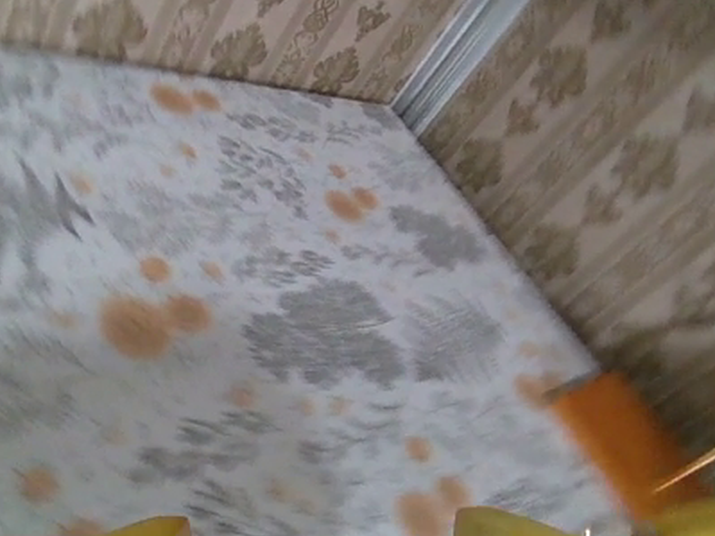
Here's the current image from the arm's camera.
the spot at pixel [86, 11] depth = 56 cm
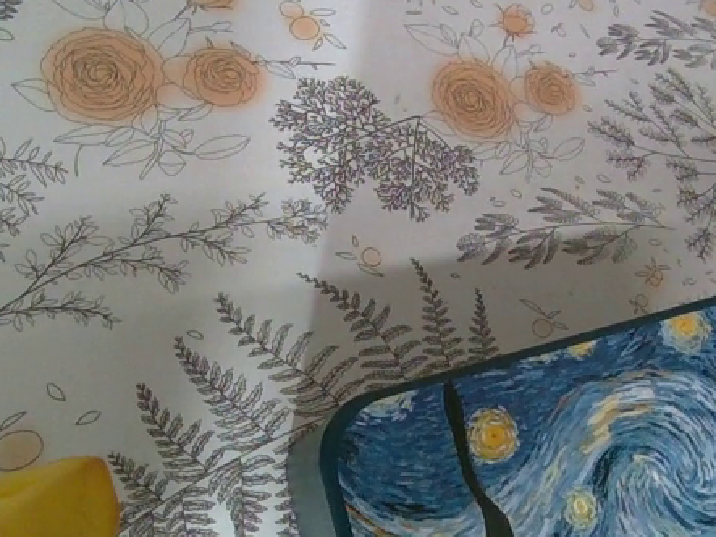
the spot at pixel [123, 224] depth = 22 cm
